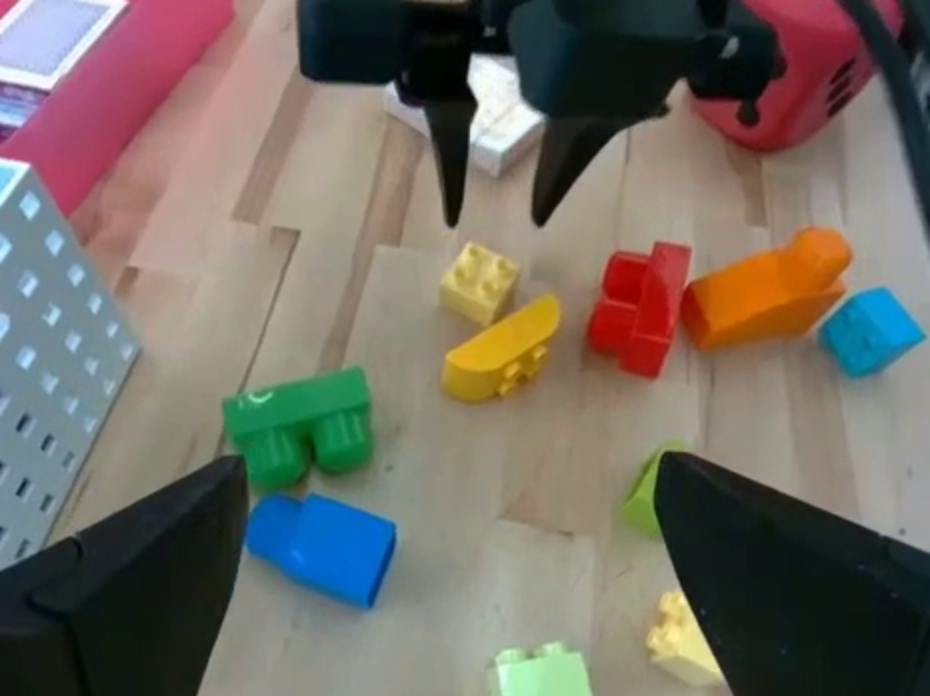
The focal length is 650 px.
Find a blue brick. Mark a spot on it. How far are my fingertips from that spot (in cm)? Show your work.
Where the fingertips would meet: pixel (459, 479), depth ≈ 11.0 cm
Blue brick: pixel (321, 539), depth ≈ 25.3 cm
Forward = object depth - fingertip depth = 25.3 - 11.0 = 14.3 cm
Right of the fingertips ≈ -4.1 cm
Down from the fingertips ≈ 4.9 cm
Distance = sqrt(forward^2 + right^2 + down^2) = sqrt(14.3^2 + (-4.1)^2 + 4.9^2) = 15.7 cm
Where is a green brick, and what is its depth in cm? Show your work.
Location: (299, 421)
Edges: (236, 447), (368, 415)
Span in pixels = sqrt((368 - 236)^2 + (447 - 415)^2) = 136 px
Actual span ≈ 5.9 cm
Distance from the camera = focal length * actual span / span in pixels = 650 * 5.9 / 136 = 28.2 cm
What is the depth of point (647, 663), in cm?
26.1
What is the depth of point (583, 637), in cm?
26.6
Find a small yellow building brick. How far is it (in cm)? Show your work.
Location: (477, 289)
Edges: (463, 315), (494, 252)
Span in pixels = sqrt((494 - 463)^2 + (315 - 252)^2) = 70 px
Actual span ≈ 3.6 cm
Distance from the camera = focal length * actual span / span in pixels = 650 * 3.6 / 70 = 33.4 cm
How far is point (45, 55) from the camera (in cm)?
38.5
